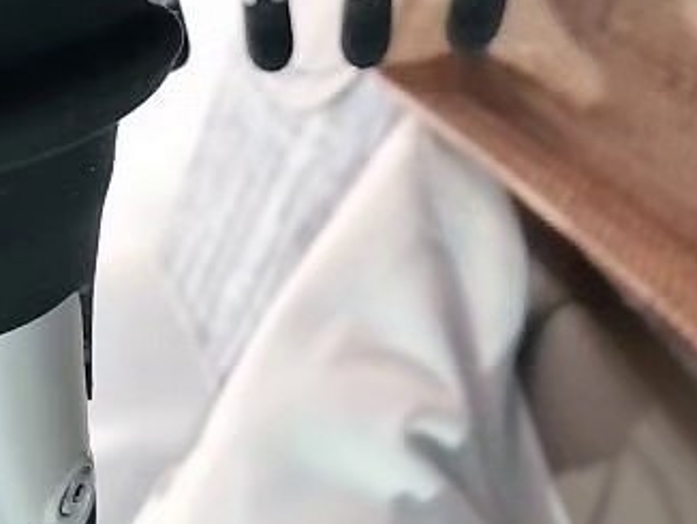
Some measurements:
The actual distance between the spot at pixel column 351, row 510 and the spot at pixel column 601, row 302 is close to 22 cm.
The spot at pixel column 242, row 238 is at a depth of 123 cm.
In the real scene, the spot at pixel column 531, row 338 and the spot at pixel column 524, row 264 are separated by 5 cm, point to point.
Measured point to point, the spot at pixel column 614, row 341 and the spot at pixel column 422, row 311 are 12 cm apart.
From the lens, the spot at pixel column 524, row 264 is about 49 cm away.
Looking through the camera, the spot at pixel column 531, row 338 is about 48 cm away.
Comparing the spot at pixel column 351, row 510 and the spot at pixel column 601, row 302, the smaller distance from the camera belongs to the spot at pixel column 351, row 510.
